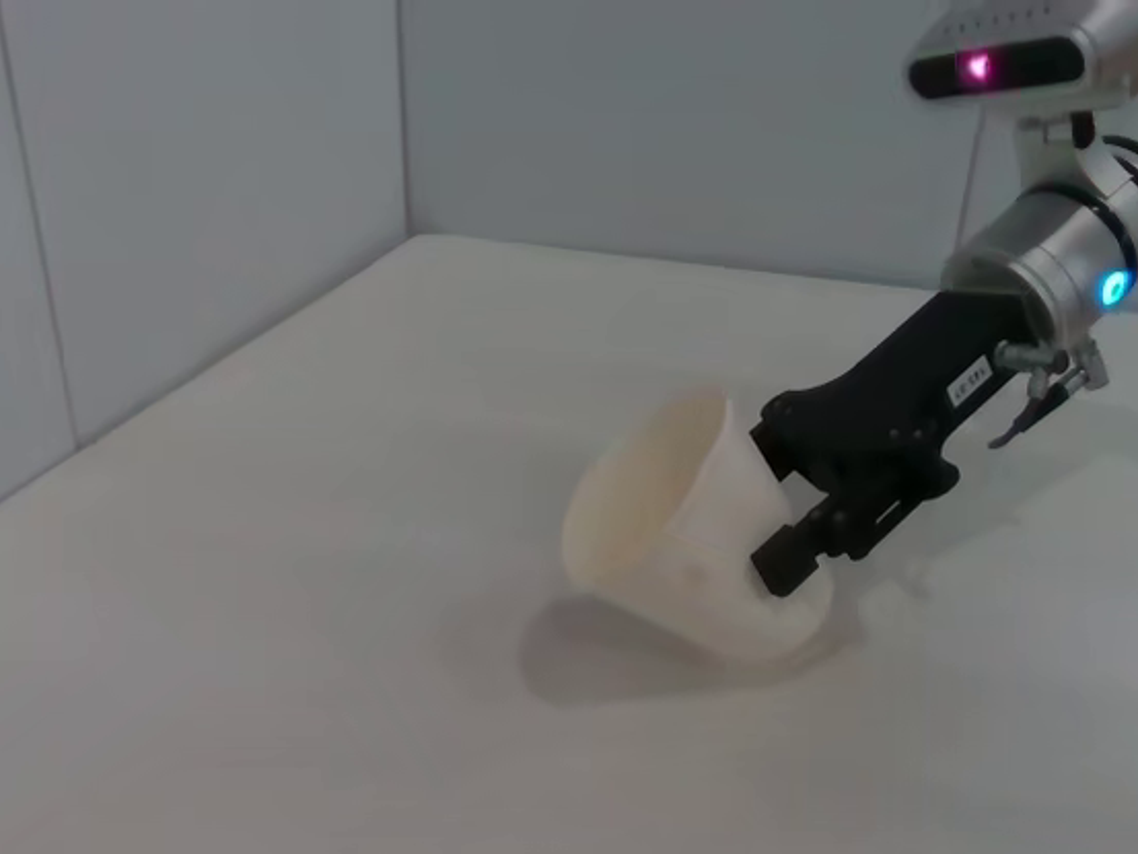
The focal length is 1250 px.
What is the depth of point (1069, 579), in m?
0.544
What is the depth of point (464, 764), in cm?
42.1
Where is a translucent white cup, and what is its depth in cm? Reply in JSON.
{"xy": [645, 505], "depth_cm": 47.3}
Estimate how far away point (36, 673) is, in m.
0.455
